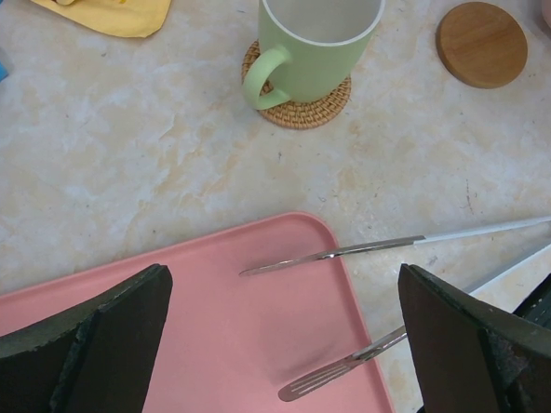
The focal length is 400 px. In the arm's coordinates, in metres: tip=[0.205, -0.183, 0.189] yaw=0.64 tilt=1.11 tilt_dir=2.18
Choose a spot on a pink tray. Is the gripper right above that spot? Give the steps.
Pink tray: at (258, 327)
Where the gripper would land: (265, 300)
Error right in the image ≈ -0.005 m
Error up in the image ≈ -0.021 m
Image right, in the arm's axes = (cos(yaw), sin(yaw)) = (cos(0.64), sin(0.64)) = (0.802, 0.597)
Image up, in the arm's axes = (-sin(yaw), cos(yaw)) = (-0.597, 0.802)
Move = error right × image right + error up × image up = -0.005 × (0.802, 0.597) + (-0.021) × (-0.597, 0.802) = (0.009, -0.020) m
Target = tip + move = (0.205, -0.183) + (0.009, -0.020) = (0.214, -0.203) m
Length of the move = √(0.009² + (-0.020)²) = 0.022 m
Lined up (within 0.02 m)? 0.022 ≥ 0.02, so no
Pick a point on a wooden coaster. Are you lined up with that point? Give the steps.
Wooden coaster: at (480, 37)
Where the gripper would land: (265, 300)
Error right in the image ≈ 0.202 m
Error up in the image ≈ 0.250 m
Image right, in the arm's axes = (cos(yaw), sin(yaw)) = (cos(0.64), sin(0.64)) = (0.802, 0.597)
Image up, in the arm's axes = (-sin(yaw), cos(yaw)) = (-0.597, 0.802)
Move = error right × image right + error up × image up = 0.202 × (0.802, 0.597) + 0.250 × (-0.597, 0.802) = (0.013, 0.321) m
Target = tip + move = (0.205, -0.183) + (0.013, 0.321) = (0.218, 0.138) m
Length of the move = √(0.013² + 0.321²) = 0.321 m
Lined up (within 0.02 m)? 0.321 ≥ 0.02, so no
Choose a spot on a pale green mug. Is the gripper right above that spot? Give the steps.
Pale green mug: at (315, 30)
Where the gripper would land: (265, 300)
Error right in the image ≈ 0.037 m
Error up in the image ≈ 0.218 m
Image right, in the arm's axes = (cos(yaw), sin(yaw)) = (cos(0.64), sin(0.64)) = (0.802, 0.597)
Image up, in the arm's axes = (-sin(yaw), cos(yaw)) = (-0.597, 0.802)
Move = error right × image right + error up × image up = 0.037 × (0.802, 0.597) + 0.218 × (-0.597, 0.802) = (-0.100, 0.197) m
Target = tip + move = (0.205, -0.183) + (-0.100, 0.197) = (0.105, 0.014) m
Length of the move = √((-0.100)² + 0.197²) = 0.221 m
Lined up (within 0.02 m)? 0.221 ≥ 0.02, so no
